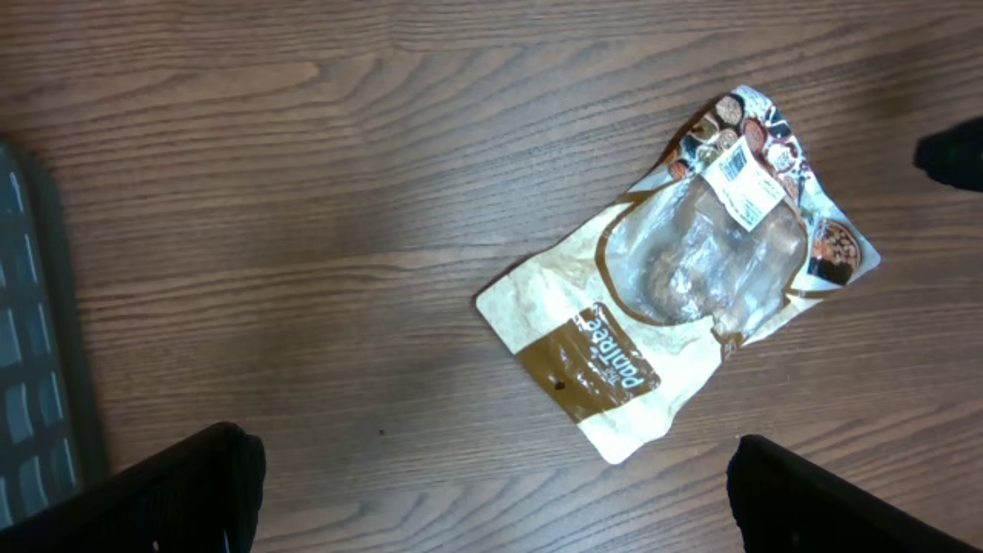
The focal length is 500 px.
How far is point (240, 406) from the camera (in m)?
0.318
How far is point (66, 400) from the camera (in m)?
0.266
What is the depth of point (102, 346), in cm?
30.6
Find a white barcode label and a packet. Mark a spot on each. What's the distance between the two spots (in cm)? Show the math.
White barcode label: pixel (745, 186), depth ~ 32.1 cm
Packet: pixel (722, 248), depth ~ 32.2 cm
Offset in the image plane ~ 4.3 cm
Depth offset = 32.2 - 32.1 = 0.1 cm
Distance = sqrt(offset in the image plane**2 + depth offset**2) = sqrt(4.3**2 + 0.1**2) = 4.3 cm
